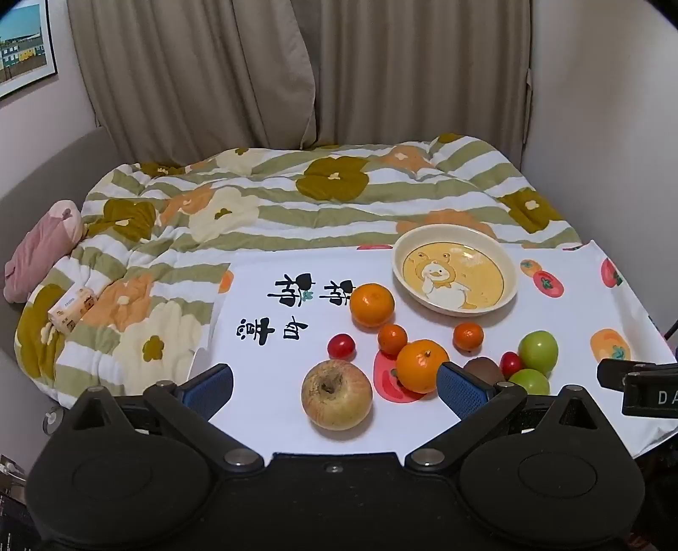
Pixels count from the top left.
Verify: the spot at (351, 64) has smaller depth from the camera than the spot at (184, 244).
1. Yes
2. No
Answer: 2.
Given the spot at (388, 385) and the spot at (206, 239), return the one farther from the camera.
1. the spot at (206, 239)
2. the spot at (388, 385)
Answer: 1.
How far is the spot at (220, 98) from where the picture was taken?
1. 328 centimeters
2. 115 centimeters
3. 194 centimeters
Answer: 2.
How far is the spot at (99, 180) from me, looking through this camera?
1. 53 centimeters
2. 112 centimeters
Answer: 2.
What is the distance between the camera and the spot at (529, 174)?
1. 64 centimeters
2. 127 centimeters
Answer: 2.
